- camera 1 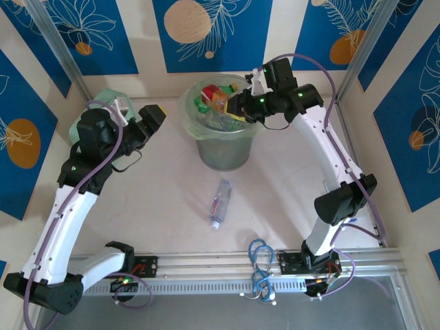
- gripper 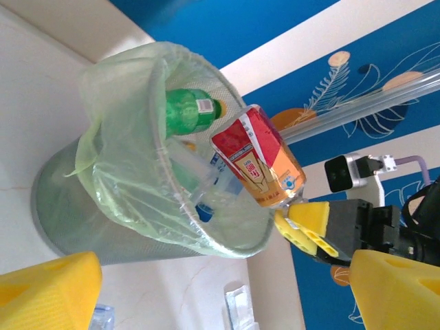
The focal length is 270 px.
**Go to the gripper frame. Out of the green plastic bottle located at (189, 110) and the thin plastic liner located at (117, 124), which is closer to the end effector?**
thin plastic liner

